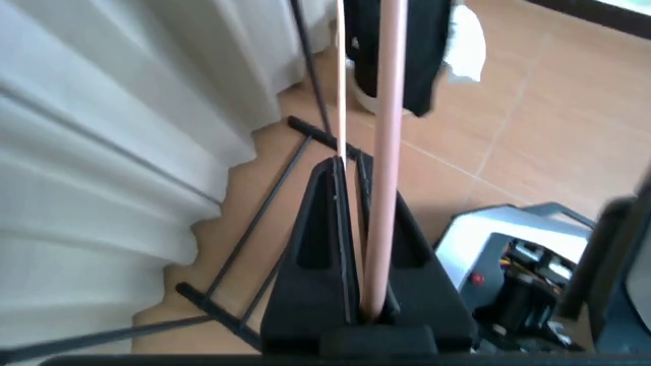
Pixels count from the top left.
Depth estimate for the surface at (610, 65), please. Tell me briefly. -> Around 1.28m.
From the camera, how far is the surface at (191, 81)? Tell me briefly. -> It's roughly 0.87m from the lens.
The surface at (280, 233) — depth? Tell me briefly. -> Roughly 1.26m from the viewpoint.
Distance, the surface at (307, 162) to the surface at (191, 81)? Tell me briefly. -> roughly 0.56m
